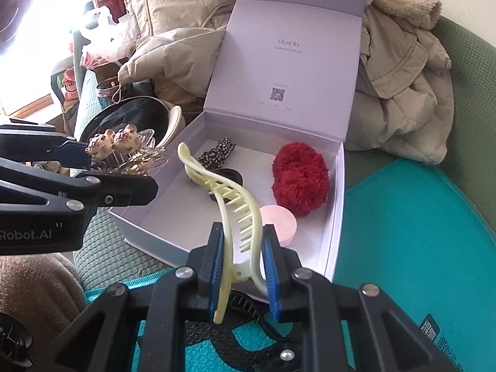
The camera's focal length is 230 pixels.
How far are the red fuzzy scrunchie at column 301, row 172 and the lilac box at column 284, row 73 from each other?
Around 6.2 inches.
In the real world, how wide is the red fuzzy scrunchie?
Around 2.7 inches.
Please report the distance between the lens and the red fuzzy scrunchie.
Around 10.2 inches.
